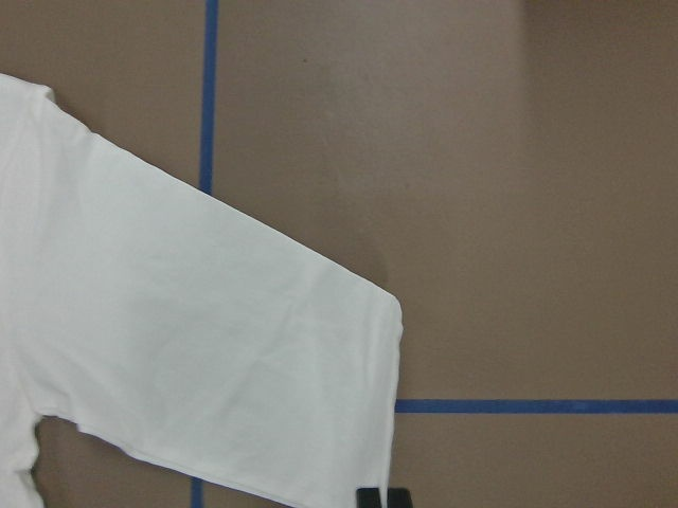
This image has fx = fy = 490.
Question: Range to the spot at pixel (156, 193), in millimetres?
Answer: 370

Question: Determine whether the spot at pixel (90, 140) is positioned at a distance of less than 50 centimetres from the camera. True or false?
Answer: true

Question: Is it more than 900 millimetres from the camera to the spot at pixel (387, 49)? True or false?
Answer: false

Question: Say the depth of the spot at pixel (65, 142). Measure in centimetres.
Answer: 37.5

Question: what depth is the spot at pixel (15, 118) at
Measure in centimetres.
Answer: 37.8

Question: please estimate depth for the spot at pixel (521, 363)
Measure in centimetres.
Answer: 35.5

